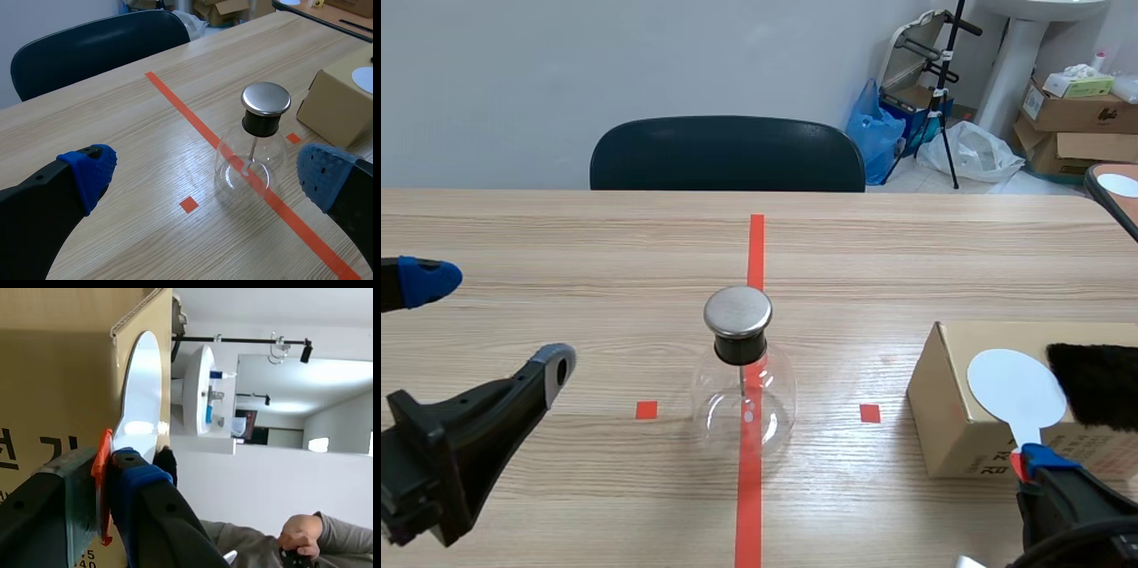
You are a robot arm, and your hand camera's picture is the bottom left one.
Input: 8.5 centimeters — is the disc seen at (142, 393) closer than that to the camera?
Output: no
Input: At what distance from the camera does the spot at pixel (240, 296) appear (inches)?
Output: 89.9
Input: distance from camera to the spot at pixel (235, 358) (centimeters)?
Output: 266.9
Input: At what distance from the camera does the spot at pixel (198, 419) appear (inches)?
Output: 92.4
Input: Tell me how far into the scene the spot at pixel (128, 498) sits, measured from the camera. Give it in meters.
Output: 0.099
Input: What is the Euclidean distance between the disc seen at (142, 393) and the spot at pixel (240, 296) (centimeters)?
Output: 227.4
